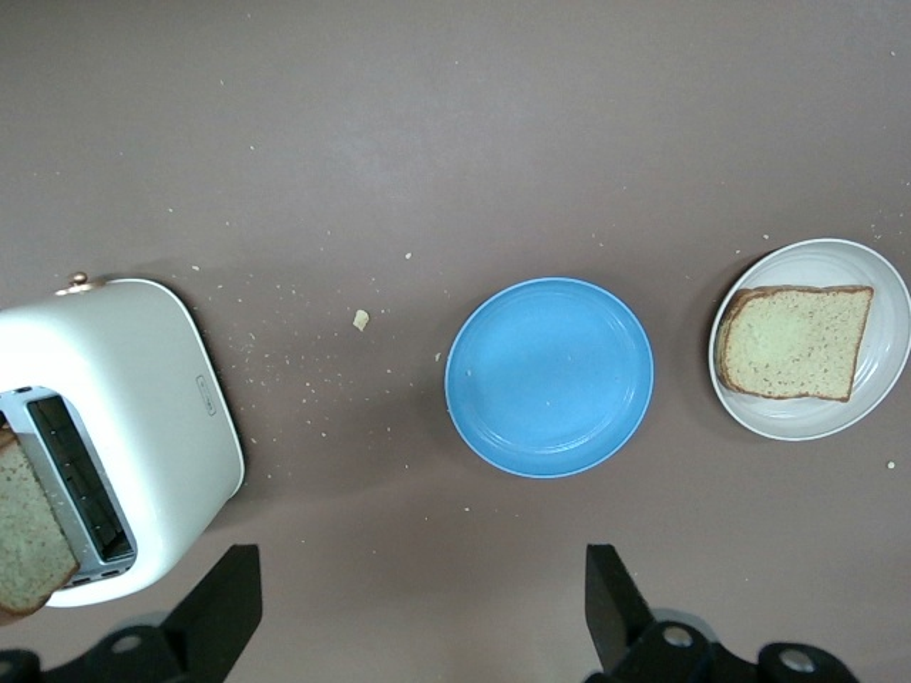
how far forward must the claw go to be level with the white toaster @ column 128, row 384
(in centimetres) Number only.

22.9

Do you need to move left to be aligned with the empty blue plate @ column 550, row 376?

Nope.

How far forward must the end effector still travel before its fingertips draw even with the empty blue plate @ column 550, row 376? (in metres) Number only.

0.377

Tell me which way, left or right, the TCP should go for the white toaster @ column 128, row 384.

left

